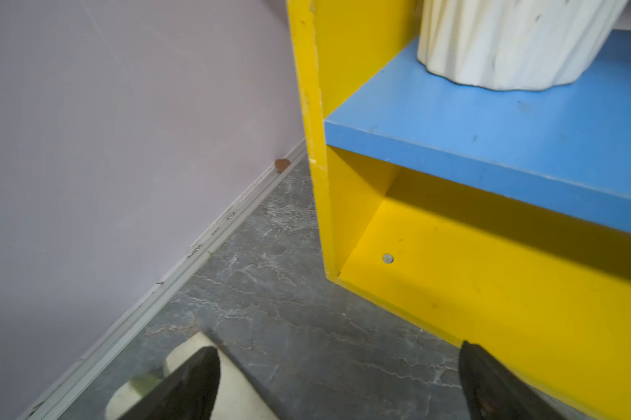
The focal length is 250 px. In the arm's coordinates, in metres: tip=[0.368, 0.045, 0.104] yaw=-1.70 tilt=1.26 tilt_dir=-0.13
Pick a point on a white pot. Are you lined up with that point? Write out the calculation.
White pot: at (515, 46)
Going straight down, the gripper lands at: (337, 412)
Gap right in the picture ~ 0.087 m
Gap up in the picture ~ 0.101 m
Picture right, in the arm's axes = (cos(yaw), sin(yaw)) = (cos(-1.70), sin(-1.70)) = (-0.129, -0.992)
Picture up, in the arm's axes = (-sin(yaw), cos(yaw)) = (0.992, -0.129)
Move = gap right * picture right + gap up * picture up = 0.087 * (-0.129, -0.992) + 0.101 * (0.992, -0.129) = (0.089, -0.099) m
Goal = tip + move = (0.368, 0.045) + (0.089, -0.099) = (0.457, -0.054) m
Distance to move = sqrt(0.089**2 + (-0.099)**2) = 0.133 m
Lined up (within 0.02 m)? 0.133 >= 0.02, so no
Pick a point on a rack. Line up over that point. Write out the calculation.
Rack: at (515, 308)
Going straight down, the gripper lands at: (337, 412)
Gap right in the picture ~ 0.135 m
Gap up in the picture ~ 0.056 m
Picture right, in the arm's axes = (cos(yaw), sin(yaw)) = (cos(-1.70), sin(-1.70)) = (-0.129, -0.992)
Picture up, in the arm's axes = (-sin(yaw), cos(yaw)) = (0.992, -0.129)
Move = gap right * picture right + gap up * picture up = 0.135 * (-0.129, -0.992) + 0.056 * (0.992, -0.129) = (0.038, -0.141) m
Goal = tip + move = (0.368, 0.045) + (0.038, -0.141) = (0.406, -0.096) m
Distance to move = sqrt(0.038**2 + (-0.141)**2) = 0.146 m
Lined up before the move (within 0.02 m)? 0.146 >= 0.02, so no
